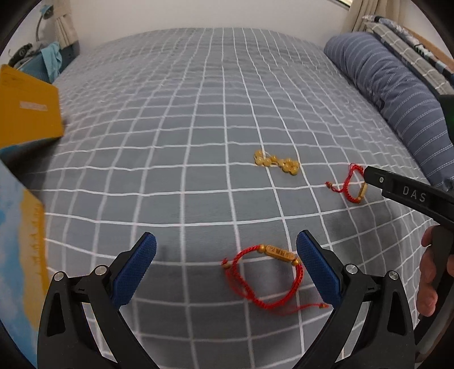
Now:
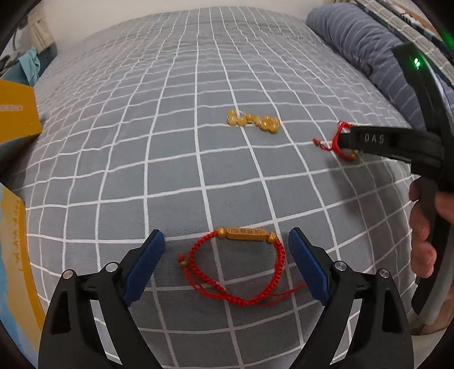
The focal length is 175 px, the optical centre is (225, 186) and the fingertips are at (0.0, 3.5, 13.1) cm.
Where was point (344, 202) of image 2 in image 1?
[347, 239]
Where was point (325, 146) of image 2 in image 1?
[335, 188]
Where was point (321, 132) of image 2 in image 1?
[333, 174]
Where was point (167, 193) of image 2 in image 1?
[202, 224]
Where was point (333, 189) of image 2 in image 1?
[339, 227]
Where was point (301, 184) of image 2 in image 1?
[313, 223]
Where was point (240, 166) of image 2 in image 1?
[265, 205]
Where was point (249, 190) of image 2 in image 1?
[272, 226]
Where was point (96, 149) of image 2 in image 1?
[128, 169]
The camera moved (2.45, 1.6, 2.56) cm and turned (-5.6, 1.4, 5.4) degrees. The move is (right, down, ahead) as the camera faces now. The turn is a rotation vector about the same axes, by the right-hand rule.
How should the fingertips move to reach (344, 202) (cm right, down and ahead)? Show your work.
Match in image 1: (347, 239)
Lens distortion: too large to triangulate
Depth by eye ≈ 14.0 cm
Right of the camera ≈ 11.5 cm
Down from the camera ≈ 1.5 cm
Offset = (right, down, depth) − fingertips = (11.5, 1.5, 14.0) − (0.0, 3.5, 13.1) = (11.5, -2.0, 0.9) cm
Between the fingers? no
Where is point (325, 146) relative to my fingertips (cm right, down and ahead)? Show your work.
Match in image 1: (335, 188)
Lens distortion: too large to triangulate
Depth by eye ≈ 17.1 cm
Right of the camera ≈ 11.2 cm
Down from the camera ≈ -4.5 cm
Offset = (right, down, depth) − fingertips = (11.2, -4.5, 17.1) − (0.0, 3.5, 13.1) = (11.2, -8.0, 4.0) cm
Between the fingers? no
